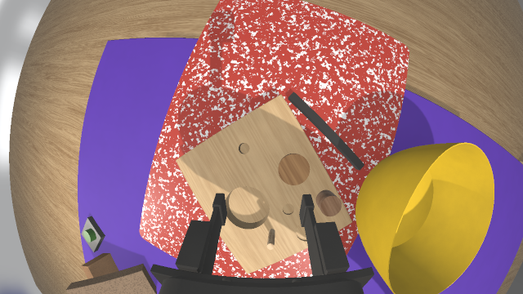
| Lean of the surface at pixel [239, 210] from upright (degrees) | 90 |
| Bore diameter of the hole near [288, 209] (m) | 0.013 |
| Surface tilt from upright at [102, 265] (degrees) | 0 |
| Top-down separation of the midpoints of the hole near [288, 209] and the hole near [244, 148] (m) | 0.084 |
